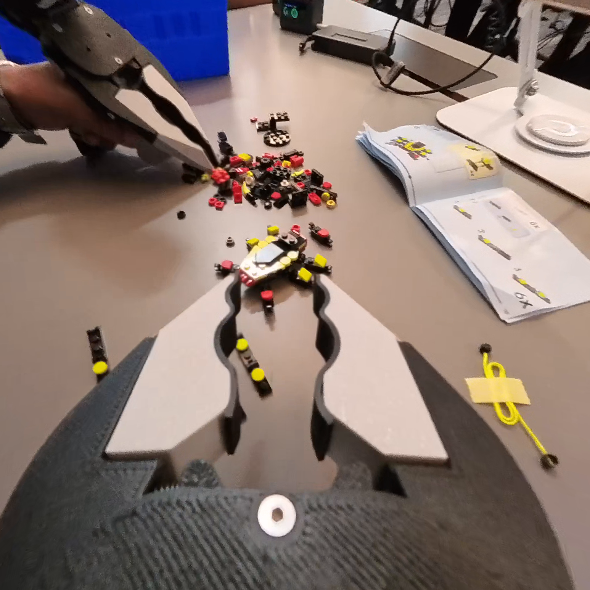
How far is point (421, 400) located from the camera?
0.075 meters

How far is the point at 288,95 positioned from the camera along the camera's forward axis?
0.436 meters

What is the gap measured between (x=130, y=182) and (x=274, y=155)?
0.157m

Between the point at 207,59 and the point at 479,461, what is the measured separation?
563mm

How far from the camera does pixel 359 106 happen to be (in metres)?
0.421

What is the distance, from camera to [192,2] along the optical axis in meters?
0.393

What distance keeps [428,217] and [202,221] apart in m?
0.204

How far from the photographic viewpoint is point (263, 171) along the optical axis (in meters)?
0.324

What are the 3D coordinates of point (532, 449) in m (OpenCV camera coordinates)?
(0.132, 0.086, 0.178)

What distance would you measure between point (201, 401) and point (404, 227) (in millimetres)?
260

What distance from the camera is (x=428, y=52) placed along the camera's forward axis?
21.02 inches

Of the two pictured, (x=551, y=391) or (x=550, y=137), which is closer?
(x=551, y=391)

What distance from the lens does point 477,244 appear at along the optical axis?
0.874 feet

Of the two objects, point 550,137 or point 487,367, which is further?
point 550,137

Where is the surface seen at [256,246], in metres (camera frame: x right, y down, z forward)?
(-0.031, -0.038, 0.239)

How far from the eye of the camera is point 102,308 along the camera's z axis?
0.732 feet

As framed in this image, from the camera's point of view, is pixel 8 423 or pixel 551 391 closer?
pixel 8 423
